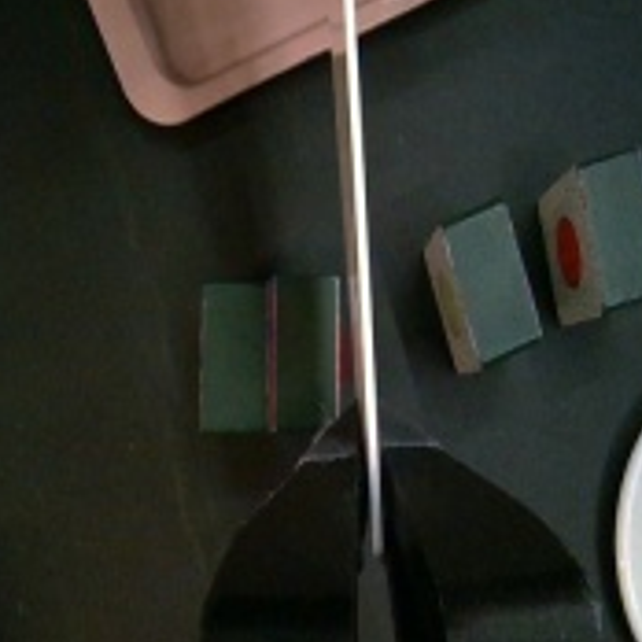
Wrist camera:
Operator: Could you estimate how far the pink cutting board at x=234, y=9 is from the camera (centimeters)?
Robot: ~28.8 cm
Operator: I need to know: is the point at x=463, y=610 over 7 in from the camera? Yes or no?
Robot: no
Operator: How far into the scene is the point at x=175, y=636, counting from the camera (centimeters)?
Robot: ~26.1 cm
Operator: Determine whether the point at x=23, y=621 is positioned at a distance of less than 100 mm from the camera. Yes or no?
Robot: no
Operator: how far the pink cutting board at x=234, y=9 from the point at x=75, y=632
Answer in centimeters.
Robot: ~23.3 cm
